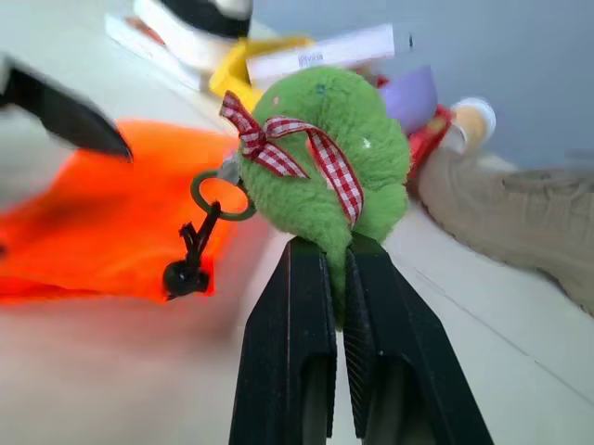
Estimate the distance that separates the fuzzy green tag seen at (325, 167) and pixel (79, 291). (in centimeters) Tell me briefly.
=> Close to 17.2 centimeters.
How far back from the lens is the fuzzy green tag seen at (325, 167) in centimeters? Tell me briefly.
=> It's roughly 9.7 centimeters from the lens.
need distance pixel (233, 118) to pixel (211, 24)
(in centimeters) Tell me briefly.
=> My estimate is 38.5 centimeters.
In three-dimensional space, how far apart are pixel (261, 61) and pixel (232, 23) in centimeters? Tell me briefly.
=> Around 7.0 centimeters, point to point.
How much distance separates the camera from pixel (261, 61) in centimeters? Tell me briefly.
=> It's roughly 40.2 centimeters from the lens.
